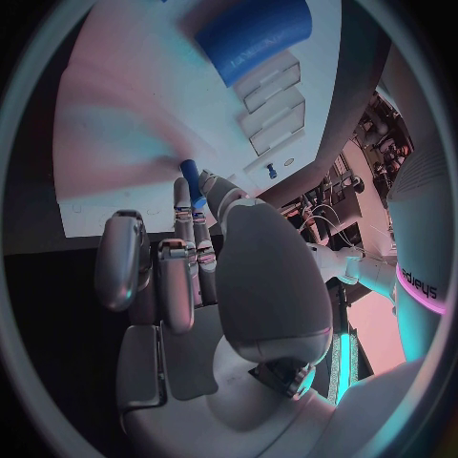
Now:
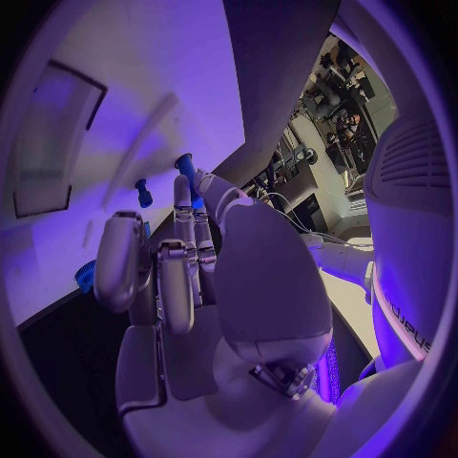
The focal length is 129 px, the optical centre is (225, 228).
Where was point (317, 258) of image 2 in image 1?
[354, 270]
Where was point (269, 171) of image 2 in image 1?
[319, 190]
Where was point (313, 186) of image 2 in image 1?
[357, 215]
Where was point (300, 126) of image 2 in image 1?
[349, 152]
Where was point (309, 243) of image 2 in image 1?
[348, 255]
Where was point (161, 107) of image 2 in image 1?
[296, 133]
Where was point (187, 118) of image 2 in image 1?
[302, 141]
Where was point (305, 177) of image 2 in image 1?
[350, 205]
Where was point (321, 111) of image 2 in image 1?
[369, 138]
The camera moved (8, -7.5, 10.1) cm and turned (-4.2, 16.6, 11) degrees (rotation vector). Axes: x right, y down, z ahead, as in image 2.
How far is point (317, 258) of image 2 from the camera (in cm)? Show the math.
Same point in image 1: (354, 270)
Lens distortion: too large to triangulate
Depth ≈ 38.6 cm
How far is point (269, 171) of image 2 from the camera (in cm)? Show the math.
Same point in image 1: (319, 190)
Lens distortion: too large to triangulate
Depth ≈ 68.8 cm
